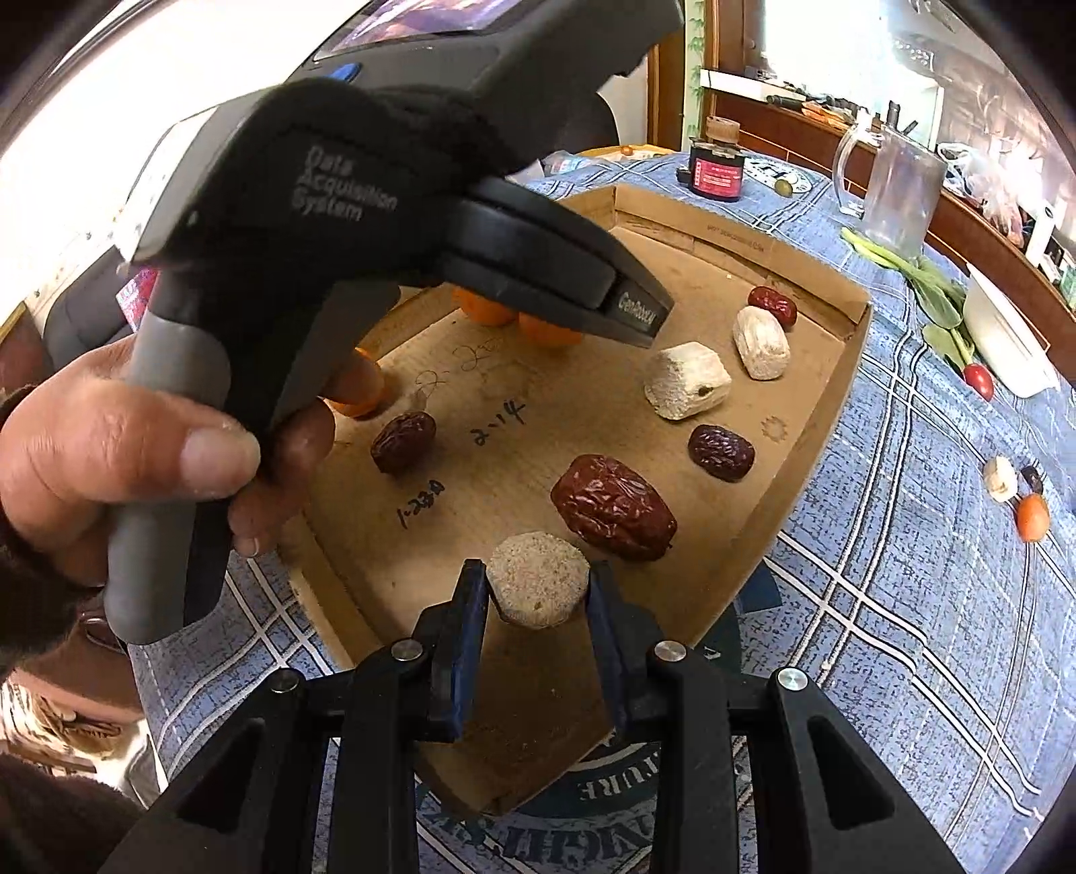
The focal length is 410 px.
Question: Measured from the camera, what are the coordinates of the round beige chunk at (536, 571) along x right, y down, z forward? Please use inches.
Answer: (0.0, 1.1, 4.2)

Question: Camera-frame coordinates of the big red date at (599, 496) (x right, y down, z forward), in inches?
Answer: (0.8, 0.4, 5.1)

